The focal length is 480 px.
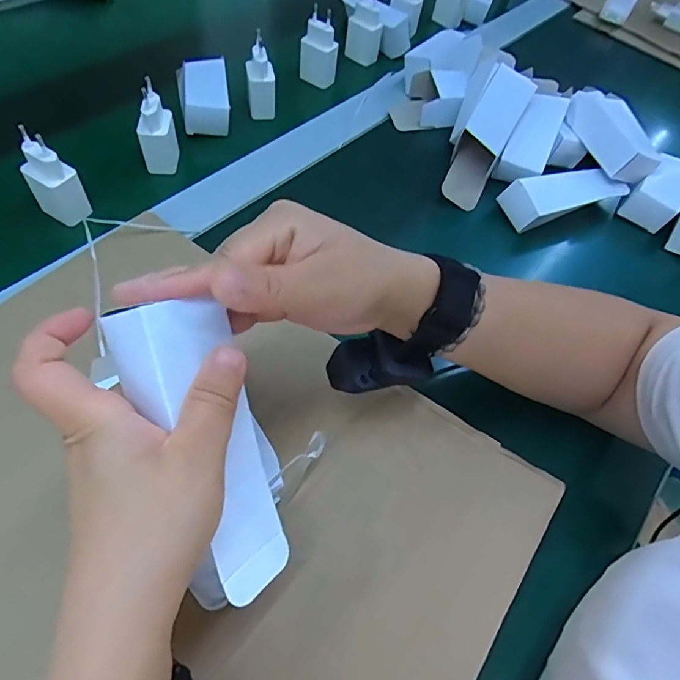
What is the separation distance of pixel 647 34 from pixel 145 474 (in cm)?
93.9

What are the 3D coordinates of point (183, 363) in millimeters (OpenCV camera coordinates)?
(-64, 10, 195)

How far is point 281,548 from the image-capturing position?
0.231m

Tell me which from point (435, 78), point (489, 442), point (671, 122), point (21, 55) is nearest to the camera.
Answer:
point (489, 442)

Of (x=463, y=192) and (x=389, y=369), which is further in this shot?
(x=463, y=192)

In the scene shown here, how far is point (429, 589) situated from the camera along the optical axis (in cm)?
30.7

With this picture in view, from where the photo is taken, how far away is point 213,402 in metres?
0.191

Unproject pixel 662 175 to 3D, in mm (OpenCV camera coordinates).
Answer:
(322, -164, 477)

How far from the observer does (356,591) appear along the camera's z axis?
0.307m

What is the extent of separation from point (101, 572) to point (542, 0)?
99.2 centimetres

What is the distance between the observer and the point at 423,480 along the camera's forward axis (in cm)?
32.9

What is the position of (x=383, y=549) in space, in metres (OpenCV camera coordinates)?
(0.029, 0.139, 0.318)

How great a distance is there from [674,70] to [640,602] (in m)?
0.791

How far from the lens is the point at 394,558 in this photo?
12.46 inches

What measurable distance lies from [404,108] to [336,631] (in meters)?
0.514

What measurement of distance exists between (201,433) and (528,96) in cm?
46.3

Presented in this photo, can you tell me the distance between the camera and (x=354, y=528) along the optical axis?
0.323m

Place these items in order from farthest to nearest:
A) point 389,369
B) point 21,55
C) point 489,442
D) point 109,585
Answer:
point 21,55 → point 489,442 → point 389,369 → point 109,585

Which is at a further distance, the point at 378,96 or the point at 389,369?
the point at 378,96

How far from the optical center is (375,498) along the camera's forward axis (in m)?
0.328

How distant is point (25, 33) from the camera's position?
62.9 centimetres

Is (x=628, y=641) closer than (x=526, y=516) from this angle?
Yes

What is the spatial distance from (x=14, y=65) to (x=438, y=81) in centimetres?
55.7
